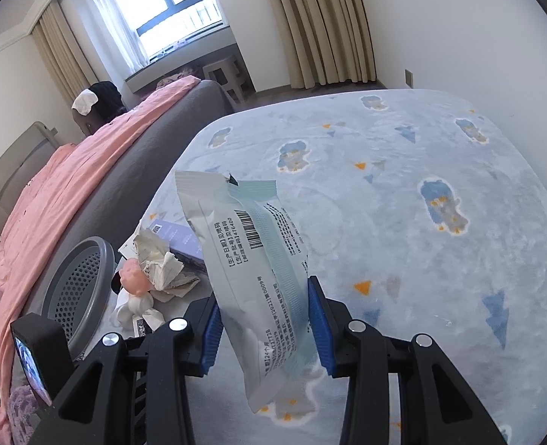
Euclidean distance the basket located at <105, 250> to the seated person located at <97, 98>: 192.7 cm
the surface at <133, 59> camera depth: 188.5 cm
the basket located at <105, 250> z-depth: 31.9 cm
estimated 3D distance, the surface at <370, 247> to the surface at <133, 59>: 314.4 cm
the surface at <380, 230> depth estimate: 22.4 cm
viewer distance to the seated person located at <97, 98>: 133.6 cm
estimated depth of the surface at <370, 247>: 21.5 cm
